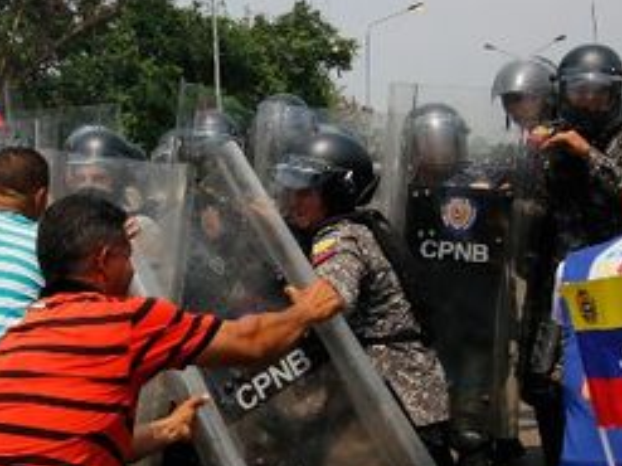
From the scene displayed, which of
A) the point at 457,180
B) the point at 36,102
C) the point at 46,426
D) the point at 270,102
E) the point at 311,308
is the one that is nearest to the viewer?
the point at 46,426

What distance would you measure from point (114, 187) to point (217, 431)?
53.9 inches

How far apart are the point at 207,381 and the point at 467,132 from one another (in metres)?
2.26

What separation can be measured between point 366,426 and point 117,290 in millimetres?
1048

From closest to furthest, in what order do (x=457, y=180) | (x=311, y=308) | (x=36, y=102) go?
1. (x=311, y=308)
2. (x=457, y=180)
3. (x=36, y=102)

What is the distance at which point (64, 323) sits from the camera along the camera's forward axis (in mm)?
2260

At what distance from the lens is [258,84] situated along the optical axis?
3289cm

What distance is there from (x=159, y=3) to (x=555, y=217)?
24.5m

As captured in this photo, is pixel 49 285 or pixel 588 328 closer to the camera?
pixel 588 328

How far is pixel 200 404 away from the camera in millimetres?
2825

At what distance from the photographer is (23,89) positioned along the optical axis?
20808 millimetres

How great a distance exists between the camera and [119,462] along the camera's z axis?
91.7 inches

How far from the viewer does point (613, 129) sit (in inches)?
221

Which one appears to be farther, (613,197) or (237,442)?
(613,197)

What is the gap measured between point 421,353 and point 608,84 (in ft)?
8.00

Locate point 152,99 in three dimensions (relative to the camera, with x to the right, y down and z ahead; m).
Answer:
(-3.79, -3.18, 24.08)

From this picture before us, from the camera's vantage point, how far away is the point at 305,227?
3.94 m

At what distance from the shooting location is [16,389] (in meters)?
2.19

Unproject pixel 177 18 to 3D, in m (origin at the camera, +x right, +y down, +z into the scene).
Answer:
(-3.81, -6.06, 28.89)

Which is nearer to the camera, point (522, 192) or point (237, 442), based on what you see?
point (237, 442)

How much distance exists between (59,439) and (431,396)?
1966mm

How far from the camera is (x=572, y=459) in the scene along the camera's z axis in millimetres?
2488

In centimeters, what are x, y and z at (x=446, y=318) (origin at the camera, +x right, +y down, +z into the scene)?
(61, 39, 474)
